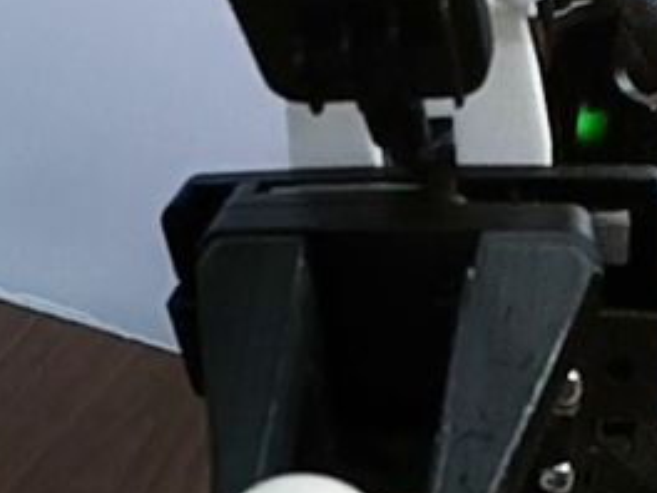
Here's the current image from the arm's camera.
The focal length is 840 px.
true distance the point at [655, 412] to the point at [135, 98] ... 58 cm.
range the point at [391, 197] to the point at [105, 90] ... 57 cm.
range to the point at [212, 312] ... 14 cm.
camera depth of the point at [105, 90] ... 67 cm.
